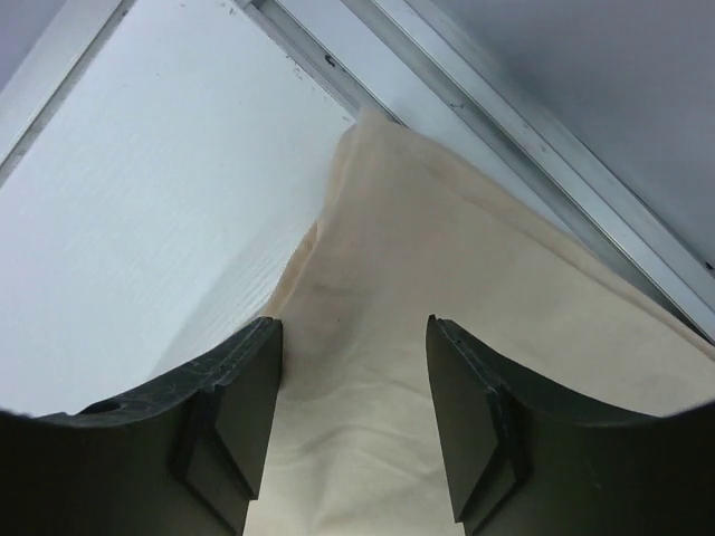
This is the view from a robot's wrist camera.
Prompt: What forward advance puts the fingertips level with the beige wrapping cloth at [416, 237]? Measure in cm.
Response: 4.9 cm.

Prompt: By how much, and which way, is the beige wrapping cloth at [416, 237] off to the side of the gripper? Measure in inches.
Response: Right: 1.1 in.

